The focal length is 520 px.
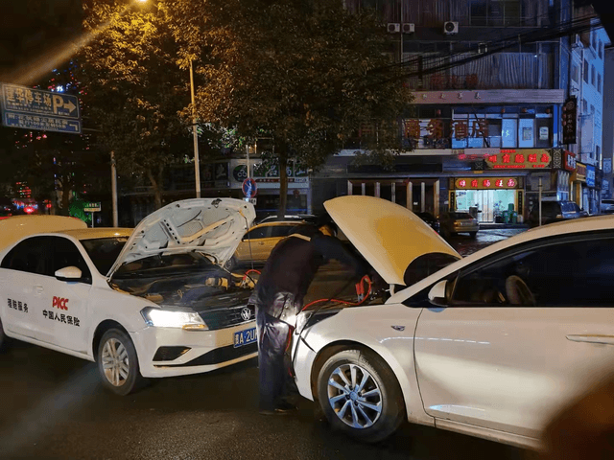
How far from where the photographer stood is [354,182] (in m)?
31.9

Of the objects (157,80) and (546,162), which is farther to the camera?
(546,162)

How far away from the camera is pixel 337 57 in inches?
563

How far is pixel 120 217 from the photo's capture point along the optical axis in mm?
35000

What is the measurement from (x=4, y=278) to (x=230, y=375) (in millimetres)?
3034

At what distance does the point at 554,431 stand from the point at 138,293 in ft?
12.3

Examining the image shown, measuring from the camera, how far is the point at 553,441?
9.29ft

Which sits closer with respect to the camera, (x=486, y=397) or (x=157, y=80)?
(x=486, y=397)

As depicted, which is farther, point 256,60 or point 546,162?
point 546,162

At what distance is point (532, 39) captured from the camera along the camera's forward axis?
11000 millimetres

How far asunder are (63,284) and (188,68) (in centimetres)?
1235

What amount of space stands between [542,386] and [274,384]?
2.05m

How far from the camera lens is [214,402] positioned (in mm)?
4578

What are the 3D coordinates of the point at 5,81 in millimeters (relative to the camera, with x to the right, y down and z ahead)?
(-9454, -4644, 16375)

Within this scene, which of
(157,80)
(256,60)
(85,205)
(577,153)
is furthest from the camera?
(577,153)

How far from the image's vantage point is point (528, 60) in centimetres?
2950

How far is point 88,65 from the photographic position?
1555 centimetres

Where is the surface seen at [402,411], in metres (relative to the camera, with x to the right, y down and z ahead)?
(0.64, 1.22, 3.50)

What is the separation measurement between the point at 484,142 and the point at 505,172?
2.74m

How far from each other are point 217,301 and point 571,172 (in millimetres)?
33677

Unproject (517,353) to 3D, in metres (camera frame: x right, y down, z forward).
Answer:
(1.21, 0.71, 3.00)

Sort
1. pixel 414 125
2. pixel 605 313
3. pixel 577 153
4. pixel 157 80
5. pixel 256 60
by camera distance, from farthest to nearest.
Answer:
pixel 577 153, pixel 414 125, pixel 157 80, pixel 256 60, pixel 605 313

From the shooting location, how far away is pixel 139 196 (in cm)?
3391
